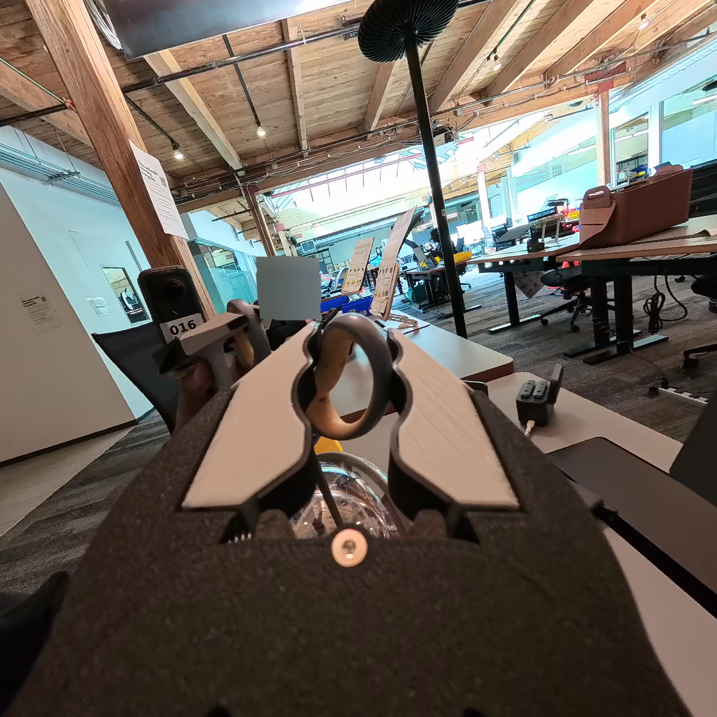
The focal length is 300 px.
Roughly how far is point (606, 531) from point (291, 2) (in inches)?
99.00

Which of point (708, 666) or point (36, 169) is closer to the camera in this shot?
point (708, 666)

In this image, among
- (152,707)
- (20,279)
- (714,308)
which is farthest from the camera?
(20,279)

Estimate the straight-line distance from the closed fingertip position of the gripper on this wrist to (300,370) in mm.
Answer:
57

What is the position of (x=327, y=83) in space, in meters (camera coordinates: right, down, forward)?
(-0.420, -3.752, 4.098)

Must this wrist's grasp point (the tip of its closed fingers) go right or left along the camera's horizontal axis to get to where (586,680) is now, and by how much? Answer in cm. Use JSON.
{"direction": "right", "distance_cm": 2.9}

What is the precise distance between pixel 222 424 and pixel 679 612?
1.337 feet

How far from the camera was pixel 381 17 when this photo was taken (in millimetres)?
1141

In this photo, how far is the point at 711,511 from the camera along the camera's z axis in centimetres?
32.2

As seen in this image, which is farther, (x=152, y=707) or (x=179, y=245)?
(x=179, y=245)

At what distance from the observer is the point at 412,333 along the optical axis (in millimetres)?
1261

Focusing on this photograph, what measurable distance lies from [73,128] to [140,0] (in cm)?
262.9

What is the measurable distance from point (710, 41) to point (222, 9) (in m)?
7.21

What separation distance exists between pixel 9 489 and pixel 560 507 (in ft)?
15.12

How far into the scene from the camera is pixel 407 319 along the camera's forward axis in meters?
1.41

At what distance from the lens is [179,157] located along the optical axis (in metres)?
4.49

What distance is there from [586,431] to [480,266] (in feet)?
9.20

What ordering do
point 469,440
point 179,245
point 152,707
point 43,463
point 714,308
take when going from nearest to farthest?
point 152,707 → point 469,440 → point 179,245 → point 714,308 → point 43,463

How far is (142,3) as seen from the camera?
5.013ft

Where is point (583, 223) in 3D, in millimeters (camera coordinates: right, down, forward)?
(1357, -814, 1815)

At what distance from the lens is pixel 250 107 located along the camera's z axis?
4.16 meters

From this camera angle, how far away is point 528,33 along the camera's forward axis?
4327 millimetres

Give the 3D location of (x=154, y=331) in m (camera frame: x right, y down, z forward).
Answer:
(-0.885, -0.117, 1.302)

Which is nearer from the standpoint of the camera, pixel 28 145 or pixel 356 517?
pixel 356 517

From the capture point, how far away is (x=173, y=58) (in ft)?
9.76

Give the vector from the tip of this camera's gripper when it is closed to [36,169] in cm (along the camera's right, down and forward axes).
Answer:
(-338.7, -197.3, 301.4)

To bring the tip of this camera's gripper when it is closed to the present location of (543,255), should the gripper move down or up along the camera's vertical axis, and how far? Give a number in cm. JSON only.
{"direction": "up", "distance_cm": 67.0}
